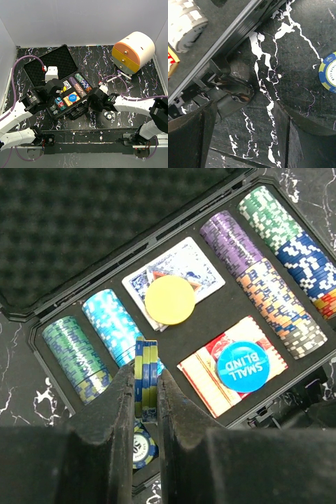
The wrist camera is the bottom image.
I'm wondering whether the yellow button at (169,299) is less wide than 2.2 cm. True or false?
False

